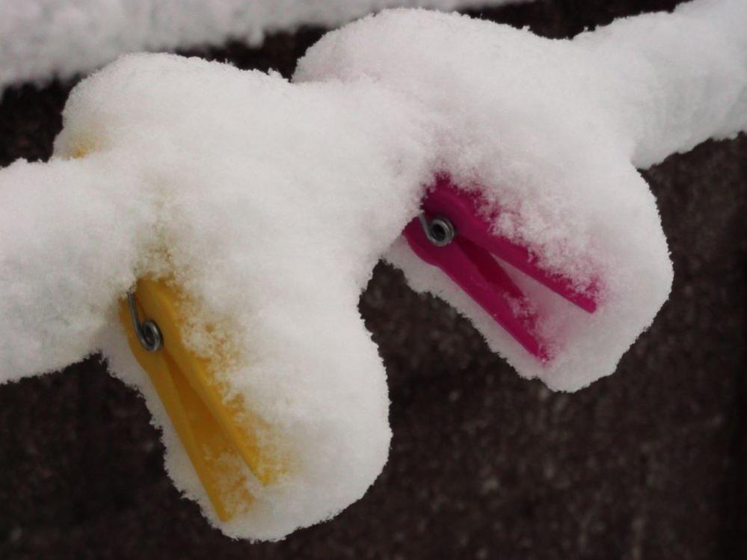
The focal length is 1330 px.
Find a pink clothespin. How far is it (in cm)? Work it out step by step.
Pixel: (478, 267)
Endpoints: (423, 204), (549, 355)
Span in pixels = sqrt((549 - 423)**2 + (355 - 204)**2) = 197 px
True span ~ 3.9 cm
Distance = focal length * true span / span in pixels = 1330 * 3.9 / 197 = 26.3 cm
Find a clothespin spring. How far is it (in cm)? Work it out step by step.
Pixel: (144, 328)
Endpoints: (127, 292), (157, 351)
Span in pixels = sqrt((157 - 127)**2 + (351 - 292)**2) = 66 px
True span ~ 1.2 cm
Distance = focal length * true span / span in pixels = 1330 * 1.2 / 66 = 24.2 cm
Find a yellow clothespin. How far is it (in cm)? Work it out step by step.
Pixel: (198, 402)
Endpoints: (137, 281), (250, 505)
Span in pixels = sqrt((250 - 137)**2 + (505 - 281)**2) = 251 px
True span ~ 4.4 cm
Distance = focal length * true span / span in pixels = 1330 * 4.4 / 251 = 23.3 cm
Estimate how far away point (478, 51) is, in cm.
27.0
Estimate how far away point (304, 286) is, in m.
0.230
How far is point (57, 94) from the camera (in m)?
0.277
